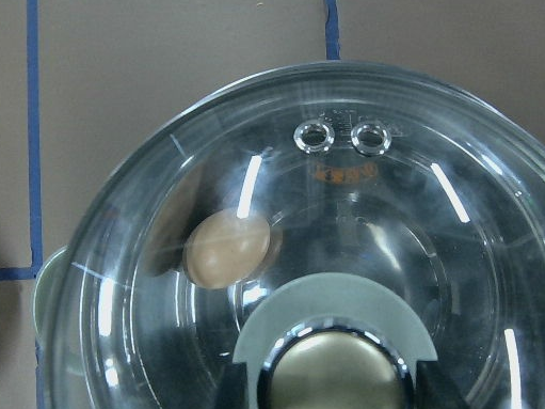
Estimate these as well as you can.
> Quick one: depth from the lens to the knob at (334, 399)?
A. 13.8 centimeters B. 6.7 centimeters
A
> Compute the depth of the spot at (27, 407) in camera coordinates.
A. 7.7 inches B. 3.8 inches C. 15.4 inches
C
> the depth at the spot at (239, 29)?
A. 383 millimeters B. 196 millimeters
A
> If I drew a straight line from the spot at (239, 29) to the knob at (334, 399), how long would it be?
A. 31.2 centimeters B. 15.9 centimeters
A
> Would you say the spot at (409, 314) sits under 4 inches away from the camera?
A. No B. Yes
A
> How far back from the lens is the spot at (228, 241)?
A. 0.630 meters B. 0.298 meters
B
